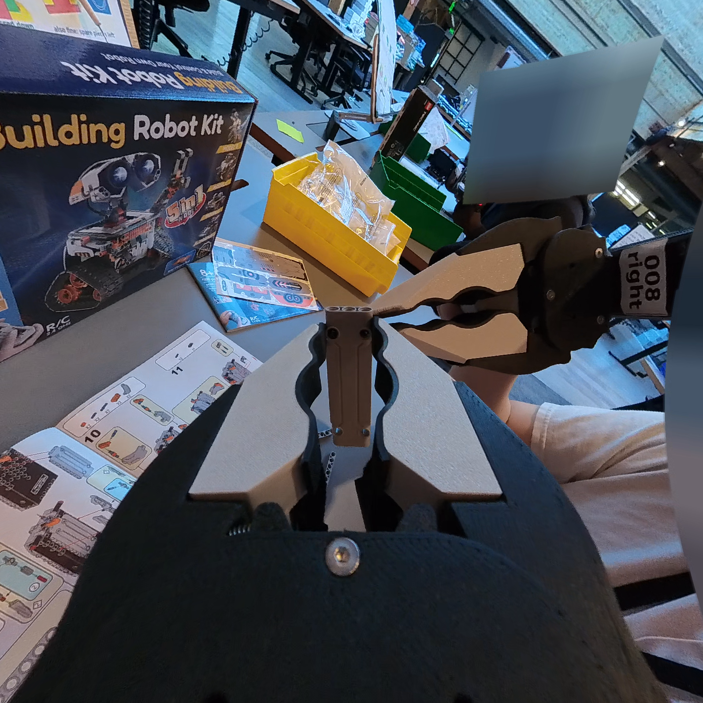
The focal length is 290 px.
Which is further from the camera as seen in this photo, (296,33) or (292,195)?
(296,33)

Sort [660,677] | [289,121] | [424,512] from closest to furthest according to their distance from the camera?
[424,512] → [660,677] → [289,121]

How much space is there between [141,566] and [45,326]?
34.4 centimetres

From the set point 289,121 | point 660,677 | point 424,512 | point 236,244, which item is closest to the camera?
point 424,512

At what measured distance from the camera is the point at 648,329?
477.0cm

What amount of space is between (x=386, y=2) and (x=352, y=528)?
1.519 metres

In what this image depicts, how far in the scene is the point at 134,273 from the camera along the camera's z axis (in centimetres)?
33.6

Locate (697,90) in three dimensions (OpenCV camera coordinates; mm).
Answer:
(5420, -4090, 4617)

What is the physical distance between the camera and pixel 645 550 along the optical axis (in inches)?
10.90

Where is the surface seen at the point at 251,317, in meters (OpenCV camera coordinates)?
(-0.148, -0.051, 0.435)

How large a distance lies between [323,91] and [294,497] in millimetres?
5567

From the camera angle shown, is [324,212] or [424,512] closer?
[424,512]

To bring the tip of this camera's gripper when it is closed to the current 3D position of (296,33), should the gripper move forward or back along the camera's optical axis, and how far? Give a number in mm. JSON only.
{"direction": "forward", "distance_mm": 3311}

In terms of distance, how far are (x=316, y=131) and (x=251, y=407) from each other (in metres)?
1.175

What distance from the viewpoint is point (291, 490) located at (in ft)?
0.232

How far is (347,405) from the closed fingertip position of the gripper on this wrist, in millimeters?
49

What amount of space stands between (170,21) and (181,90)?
9.897 ft

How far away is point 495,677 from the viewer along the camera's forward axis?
1.52 inches

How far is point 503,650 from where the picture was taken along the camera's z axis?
41 mm

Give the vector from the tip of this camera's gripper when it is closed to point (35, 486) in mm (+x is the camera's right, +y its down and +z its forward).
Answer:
(-236, 115, 68)

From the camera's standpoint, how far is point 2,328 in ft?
0.791

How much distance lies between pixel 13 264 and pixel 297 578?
304mm

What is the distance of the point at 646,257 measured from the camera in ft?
0.521

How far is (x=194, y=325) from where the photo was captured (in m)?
0.384

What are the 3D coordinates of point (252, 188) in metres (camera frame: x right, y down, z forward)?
(-0.213, -0.353, 0.637)

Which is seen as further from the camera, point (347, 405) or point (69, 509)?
point (69, 509)

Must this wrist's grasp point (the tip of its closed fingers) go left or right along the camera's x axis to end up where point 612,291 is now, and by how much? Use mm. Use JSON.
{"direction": "right", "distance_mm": 162}
